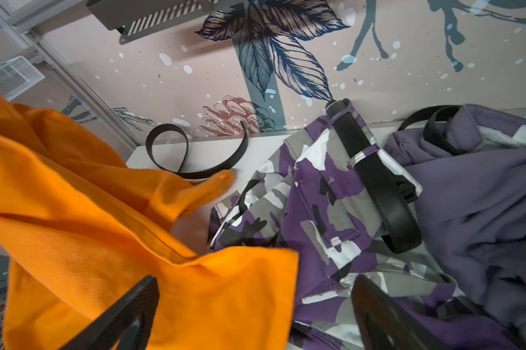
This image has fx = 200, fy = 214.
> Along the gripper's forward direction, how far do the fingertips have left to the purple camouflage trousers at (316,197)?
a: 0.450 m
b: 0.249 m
b
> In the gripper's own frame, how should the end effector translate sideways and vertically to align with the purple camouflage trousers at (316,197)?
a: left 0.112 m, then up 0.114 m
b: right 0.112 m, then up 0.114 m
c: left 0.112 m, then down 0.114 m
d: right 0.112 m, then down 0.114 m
d
